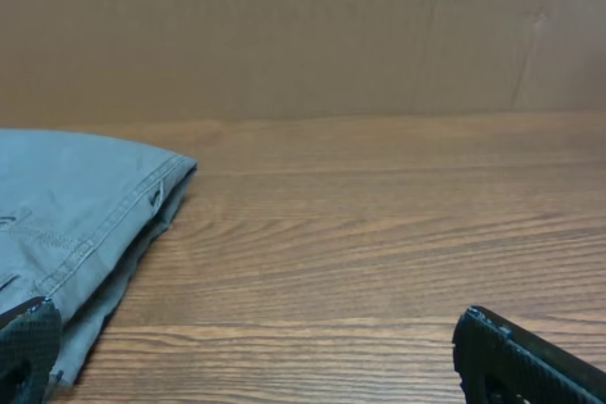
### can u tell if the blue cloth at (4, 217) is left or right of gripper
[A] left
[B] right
A

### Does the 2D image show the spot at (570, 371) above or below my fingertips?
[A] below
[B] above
A

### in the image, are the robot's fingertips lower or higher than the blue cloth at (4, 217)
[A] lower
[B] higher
A

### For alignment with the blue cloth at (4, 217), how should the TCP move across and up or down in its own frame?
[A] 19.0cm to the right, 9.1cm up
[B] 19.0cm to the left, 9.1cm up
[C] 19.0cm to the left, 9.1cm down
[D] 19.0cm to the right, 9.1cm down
C

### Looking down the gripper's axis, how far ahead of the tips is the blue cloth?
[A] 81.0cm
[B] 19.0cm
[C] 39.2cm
B

